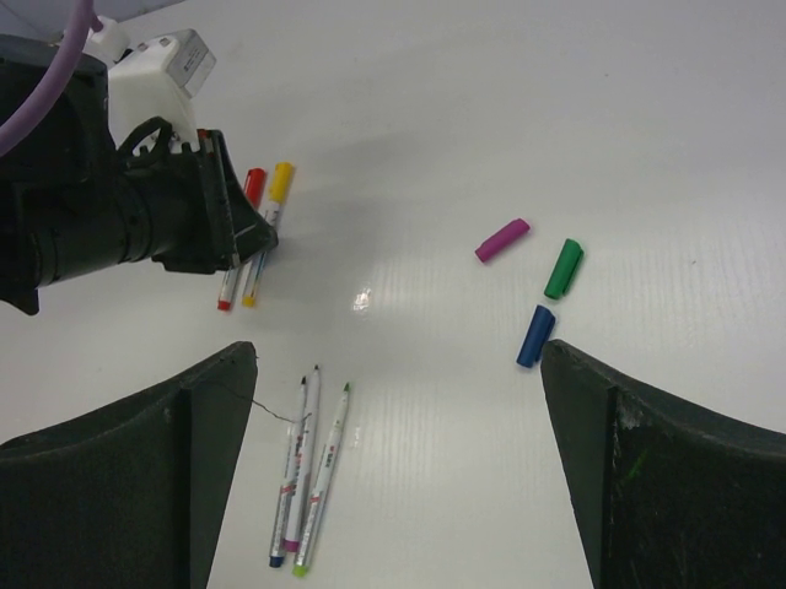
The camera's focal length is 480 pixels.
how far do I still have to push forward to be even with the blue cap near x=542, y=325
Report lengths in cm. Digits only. 10.4
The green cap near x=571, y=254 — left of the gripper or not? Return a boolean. False
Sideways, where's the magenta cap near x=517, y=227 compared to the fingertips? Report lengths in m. right 0.085
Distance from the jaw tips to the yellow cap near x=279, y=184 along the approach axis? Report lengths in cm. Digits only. 28.2
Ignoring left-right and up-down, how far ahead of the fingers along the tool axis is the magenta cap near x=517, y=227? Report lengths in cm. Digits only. 17.5
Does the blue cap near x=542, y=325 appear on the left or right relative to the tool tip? right
